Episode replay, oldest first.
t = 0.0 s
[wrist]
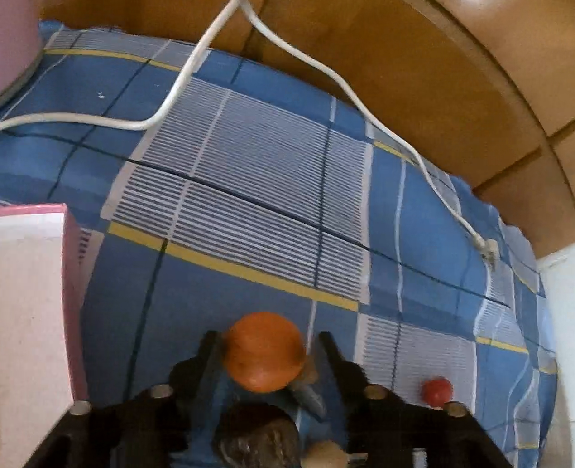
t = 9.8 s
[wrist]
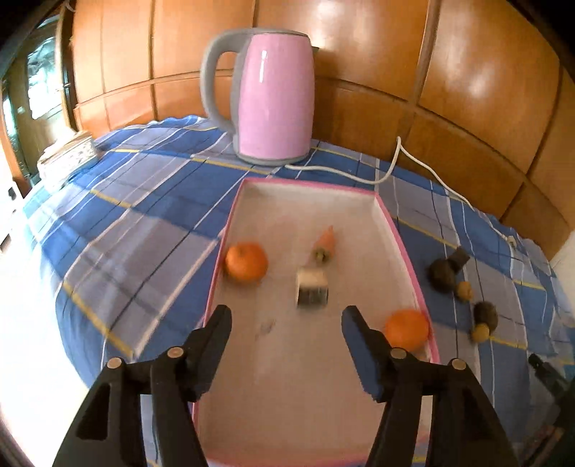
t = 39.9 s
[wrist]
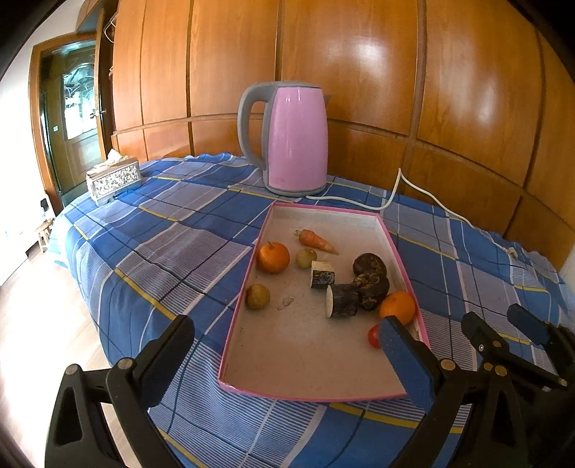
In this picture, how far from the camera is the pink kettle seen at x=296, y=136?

The pink kettle seen at x=296, y=136 is at a depth of 38.4 centimetres.

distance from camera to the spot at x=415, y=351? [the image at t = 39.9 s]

The estimated depth of the spot at x=415, y=351 from the camera is 7.1 centimetres.

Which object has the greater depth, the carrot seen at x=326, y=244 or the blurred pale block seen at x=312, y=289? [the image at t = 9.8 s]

Of the carrot seen at x=326, y=244 and the blurred pale block seen at x=312, y=289, the camera is farther from the carrot.

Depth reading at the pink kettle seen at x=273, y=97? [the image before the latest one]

From the lens, the pink kettle seen at x=273, y=97 is about 27.3 centimetres away.

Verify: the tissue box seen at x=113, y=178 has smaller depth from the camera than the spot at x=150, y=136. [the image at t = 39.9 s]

Yes

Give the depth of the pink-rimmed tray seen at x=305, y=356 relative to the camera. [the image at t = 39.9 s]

The pink-rimmed tray seen at x=305, y=356 is at a depth of 18.9 centimetres.

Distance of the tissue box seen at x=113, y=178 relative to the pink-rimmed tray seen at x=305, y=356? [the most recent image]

The actual distance between the pink-rimmed tray seen at x=305, y=356 and the tissue box seen at x=113, y=178 is close to 64.2 centimetres.

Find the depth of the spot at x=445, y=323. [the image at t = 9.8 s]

The range from the camera to the spot at x=445, y=323 is 19.5 centimetres.

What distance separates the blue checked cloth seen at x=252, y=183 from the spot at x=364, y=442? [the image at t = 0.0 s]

Between the blue checked cloth seen at x=252, y=183 and the spot at x=364, y=442, the distance is 15.8 centimetres.

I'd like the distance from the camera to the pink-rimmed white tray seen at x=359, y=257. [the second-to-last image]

From the lens, the pink-rimmed white tray seen at x=359, y=257 is about 23.7 centimetres away.

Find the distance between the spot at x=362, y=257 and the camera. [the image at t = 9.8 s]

The spot at x=362, y=257 sits 23.7 centimetres from the camera.

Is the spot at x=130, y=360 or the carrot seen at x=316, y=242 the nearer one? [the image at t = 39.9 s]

Of the spot at x=130, y=360 and the carrot seen at x=316, y=242, the one in front from the camera's view is the spot at x=130, y=360.

